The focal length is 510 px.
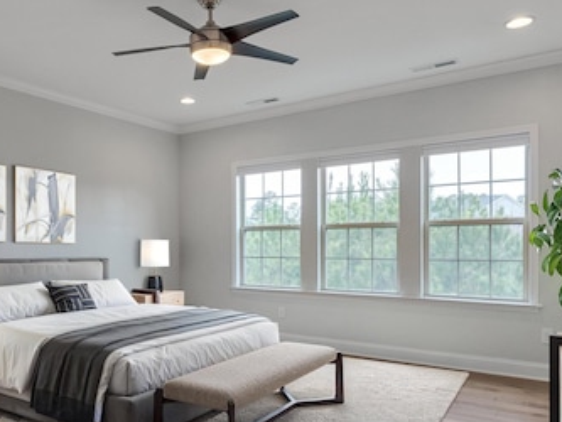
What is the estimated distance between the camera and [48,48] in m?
4.14

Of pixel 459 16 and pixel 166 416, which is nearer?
pixel 166 416

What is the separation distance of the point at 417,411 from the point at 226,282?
3.30 metres

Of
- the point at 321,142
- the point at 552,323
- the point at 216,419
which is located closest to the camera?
the point at 216,419

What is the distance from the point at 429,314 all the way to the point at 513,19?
273 cm

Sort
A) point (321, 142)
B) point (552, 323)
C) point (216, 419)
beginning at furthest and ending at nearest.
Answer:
point (321, 142)
point (552, 323)
point (216, 419)

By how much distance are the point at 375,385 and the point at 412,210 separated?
1.99 metres

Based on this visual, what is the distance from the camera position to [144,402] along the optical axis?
8.99 ft

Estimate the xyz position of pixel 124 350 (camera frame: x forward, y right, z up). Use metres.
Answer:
(2.89, -0.95, -0.84)

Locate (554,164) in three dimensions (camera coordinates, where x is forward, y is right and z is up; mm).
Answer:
(5080, 2368, 379)

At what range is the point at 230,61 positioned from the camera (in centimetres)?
473

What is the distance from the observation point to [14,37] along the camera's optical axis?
12.8 ft

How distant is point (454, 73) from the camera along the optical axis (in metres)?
5.41

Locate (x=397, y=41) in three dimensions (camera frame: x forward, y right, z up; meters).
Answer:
(4.56, 0.91, 1.37)

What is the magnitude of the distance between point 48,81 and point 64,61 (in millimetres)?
636

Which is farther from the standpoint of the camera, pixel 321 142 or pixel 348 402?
pixel 321 142

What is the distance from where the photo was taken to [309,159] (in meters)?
6.22

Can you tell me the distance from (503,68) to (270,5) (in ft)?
8.53

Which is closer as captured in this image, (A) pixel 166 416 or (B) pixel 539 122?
(A) pixel 166 416

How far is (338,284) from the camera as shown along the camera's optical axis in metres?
6.00

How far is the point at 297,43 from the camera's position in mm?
4415

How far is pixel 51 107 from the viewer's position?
17.3ft

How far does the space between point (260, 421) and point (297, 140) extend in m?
3.82
